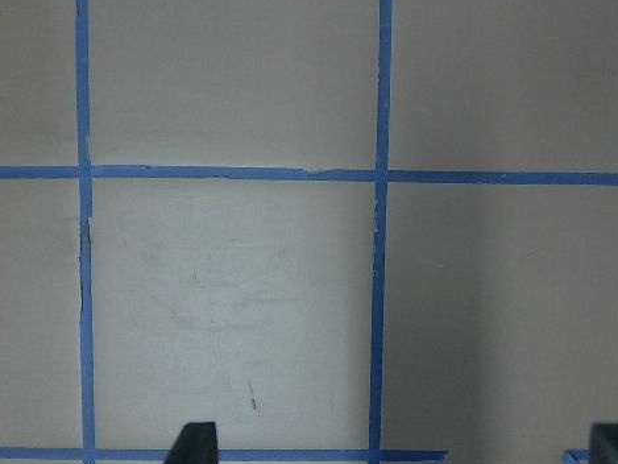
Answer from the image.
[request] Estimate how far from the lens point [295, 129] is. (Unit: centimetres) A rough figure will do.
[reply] 50 cm
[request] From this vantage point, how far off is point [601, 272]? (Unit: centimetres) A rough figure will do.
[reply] 50 cm
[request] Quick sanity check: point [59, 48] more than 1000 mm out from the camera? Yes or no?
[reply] no
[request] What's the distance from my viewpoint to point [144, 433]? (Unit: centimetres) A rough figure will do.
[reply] 53 cm
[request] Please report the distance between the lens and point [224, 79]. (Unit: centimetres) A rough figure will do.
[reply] 49 cm
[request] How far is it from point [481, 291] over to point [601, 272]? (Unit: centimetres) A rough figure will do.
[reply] 10 cm
